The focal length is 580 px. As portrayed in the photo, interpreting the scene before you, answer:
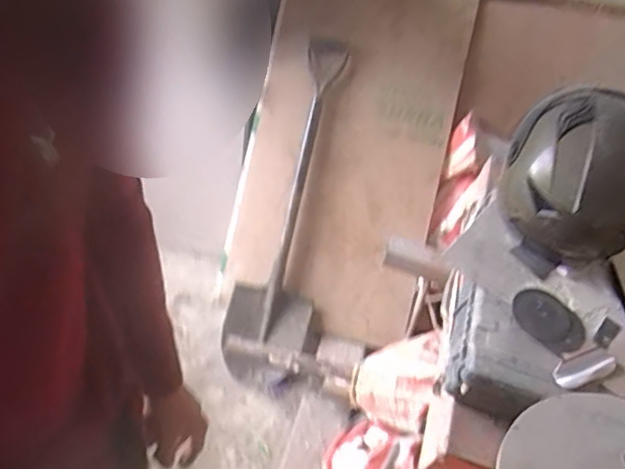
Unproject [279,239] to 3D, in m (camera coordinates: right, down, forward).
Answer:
(-0.090, 0.015, 1.564)

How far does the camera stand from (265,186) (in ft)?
5.150

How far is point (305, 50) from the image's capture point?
1.509m

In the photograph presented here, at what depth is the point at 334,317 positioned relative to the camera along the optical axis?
5.187 ft

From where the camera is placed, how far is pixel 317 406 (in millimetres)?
1370

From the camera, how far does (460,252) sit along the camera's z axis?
102.0cm

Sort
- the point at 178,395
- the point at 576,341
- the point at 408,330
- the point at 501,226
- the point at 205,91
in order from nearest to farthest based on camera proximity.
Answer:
the point at 178,395, the point at 576,341, the point at 501,226, the point at 408,330, the point at 205,91

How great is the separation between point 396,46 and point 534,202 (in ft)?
2.234

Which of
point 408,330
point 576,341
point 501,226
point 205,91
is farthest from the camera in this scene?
point 205,91

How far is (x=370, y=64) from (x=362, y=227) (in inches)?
16.39

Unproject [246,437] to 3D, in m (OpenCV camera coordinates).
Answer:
(-0.157, 0.480, 1.365)

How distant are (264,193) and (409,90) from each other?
1.497 ft

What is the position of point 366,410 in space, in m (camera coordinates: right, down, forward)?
(0.116, 0.379, 1.257)

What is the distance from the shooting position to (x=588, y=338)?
94.2 centimetres

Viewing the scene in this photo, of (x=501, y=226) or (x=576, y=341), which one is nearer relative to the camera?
(x=576, y=341)

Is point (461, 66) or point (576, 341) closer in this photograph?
point (576, 341)

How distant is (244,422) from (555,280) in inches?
30.91

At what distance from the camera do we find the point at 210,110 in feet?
5.582

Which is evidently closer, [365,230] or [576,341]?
[576,341]

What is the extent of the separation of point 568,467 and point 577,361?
251 millimetres

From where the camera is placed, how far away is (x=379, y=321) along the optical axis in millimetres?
1521

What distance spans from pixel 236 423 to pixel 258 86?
897 millimetres

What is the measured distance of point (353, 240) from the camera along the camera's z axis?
5.118ft
